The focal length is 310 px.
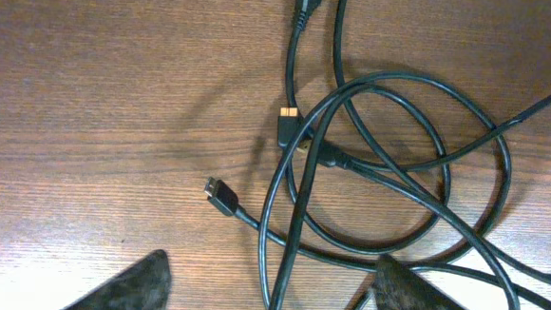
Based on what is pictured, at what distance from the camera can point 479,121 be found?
0.752ft

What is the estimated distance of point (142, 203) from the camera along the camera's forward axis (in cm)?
22.1

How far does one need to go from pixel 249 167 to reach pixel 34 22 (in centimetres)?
17.8

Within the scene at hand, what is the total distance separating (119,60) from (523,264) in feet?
1.107

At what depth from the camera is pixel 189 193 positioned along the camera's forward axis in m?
0.222

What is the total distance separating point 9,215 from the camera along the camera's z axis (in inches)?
8.55

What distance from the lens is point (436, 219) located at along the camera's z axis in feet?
0.748

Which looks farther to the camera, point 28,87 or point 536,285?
point 536,285

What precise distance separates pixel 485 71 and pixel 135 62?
10.08 inches

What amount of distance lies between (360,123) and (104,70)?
0.183 meters

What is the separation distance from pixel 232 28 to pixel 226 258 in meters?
0.165

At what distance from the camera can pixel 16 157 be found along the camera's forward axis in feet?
0.709

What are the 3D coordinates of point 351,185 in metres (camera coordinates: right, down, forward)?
(0.056, 0.023, 0.227)

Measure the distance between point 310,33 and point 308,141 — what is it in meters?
0.077

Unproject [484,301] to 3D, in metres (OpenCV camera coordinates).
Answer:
(0.164, 0.115, 0.235)

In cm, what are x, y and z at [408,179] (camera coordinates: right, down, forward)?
(9.5, 1.7, 21.8)

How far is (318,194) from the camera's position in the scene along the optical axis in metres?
0.226

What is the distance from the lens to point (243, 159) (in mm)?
223

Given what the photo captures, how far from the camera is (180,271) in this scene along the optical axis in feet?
0.735
